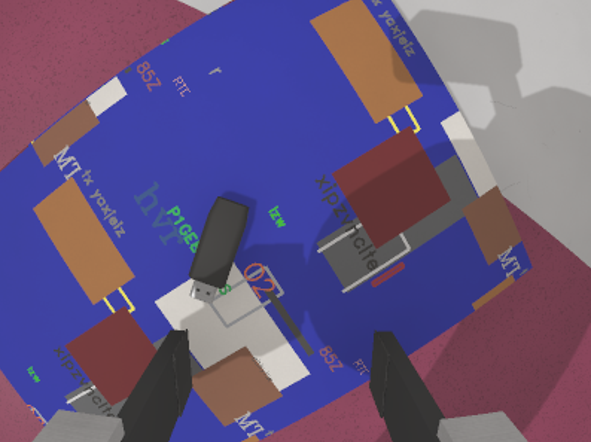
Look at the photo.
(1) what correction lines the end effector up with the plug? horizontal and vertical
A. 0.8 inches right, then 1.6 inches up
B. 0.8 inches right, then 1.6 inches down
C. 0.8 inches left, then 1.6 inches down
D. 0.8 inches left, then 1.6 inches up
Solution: D
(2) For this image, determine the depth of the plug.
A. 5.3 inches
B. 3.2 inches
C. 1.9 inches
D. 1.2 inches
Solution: A
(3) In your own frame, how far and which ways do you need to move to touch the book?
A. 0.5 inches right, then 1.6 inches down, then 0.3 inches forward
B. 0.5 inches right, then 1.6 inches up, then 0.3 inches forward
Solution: B
